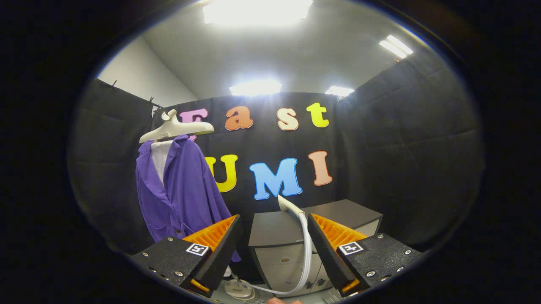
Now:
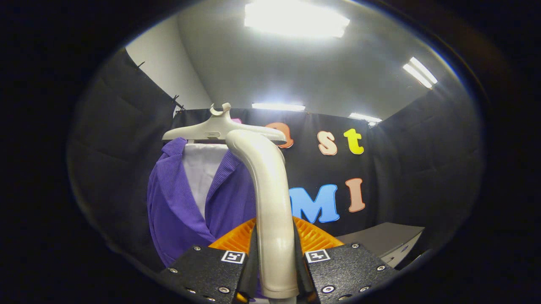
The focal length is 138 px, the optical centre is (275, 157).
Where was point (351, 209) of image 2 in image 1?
[316, 182]
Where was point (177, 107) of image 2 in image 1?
[154, 107]
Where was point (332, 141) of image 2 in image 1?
[293, 116]
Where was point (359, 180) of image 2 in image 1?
[323, 153]
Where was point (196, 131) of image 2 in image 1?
[156, 134]
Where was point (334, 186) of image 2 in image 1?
[294, 160]
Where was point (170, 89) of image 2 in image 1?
[145, 94]
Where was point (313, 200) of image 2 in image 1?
[275, 174]
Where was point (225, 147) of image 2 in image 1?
[171, 142]
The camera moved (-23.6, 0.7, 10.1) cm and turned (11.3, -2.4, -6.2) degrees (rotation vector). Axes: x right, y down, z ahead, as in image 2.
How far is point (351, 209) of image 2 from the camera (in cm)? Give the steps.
Match in image 1: (316, 182)
Lens distortion: too large to triangulate
Estimated depth ≈ 83.7 cm
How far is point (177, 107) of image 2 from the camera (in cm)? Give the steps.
Match in image 1: (154, 107)
Lens distortion: too large to triangulate
Estimated depth ≈ 100.1 cm
